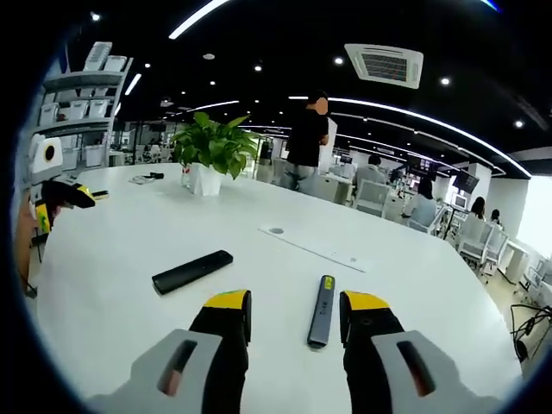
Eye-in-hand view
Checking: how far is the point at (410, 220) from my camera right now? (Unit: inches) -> 81
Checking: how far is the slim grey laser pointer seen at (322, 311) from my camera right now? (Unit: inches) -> 9
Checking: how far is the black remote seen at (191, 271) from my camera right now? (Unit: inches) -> 9
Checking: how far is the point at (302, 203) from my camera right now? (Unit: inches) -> 32
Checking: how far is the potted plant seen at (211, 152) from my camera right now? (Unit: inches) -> 21
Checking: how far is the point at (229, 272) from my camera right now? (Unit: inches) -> 11
